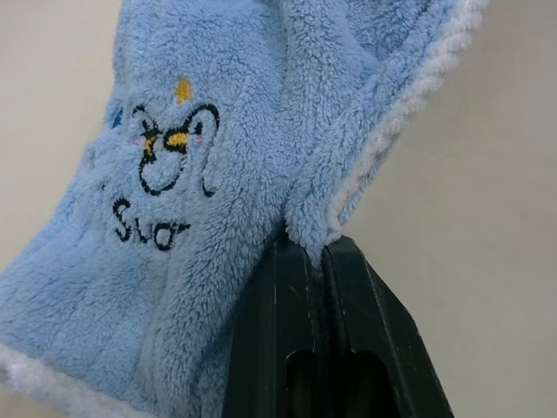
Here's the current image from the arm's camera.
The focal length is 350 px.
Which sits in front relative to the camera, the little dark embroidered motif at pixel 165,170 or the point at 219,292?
The nearer one is the point at 219,292.
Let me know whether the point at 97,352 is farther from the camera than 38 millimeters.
yep
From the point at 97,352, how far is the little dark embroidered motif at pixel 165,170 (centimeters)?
Somewhere around 5.4 centimeters.
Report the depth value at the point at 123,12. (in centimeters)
11.3 centimeters or so.
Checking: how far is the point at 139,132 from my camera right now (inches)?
Its depth is about 4.5 inches.
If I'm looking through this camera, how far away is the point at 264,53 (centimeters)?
Roughly 10.0 centimeters.
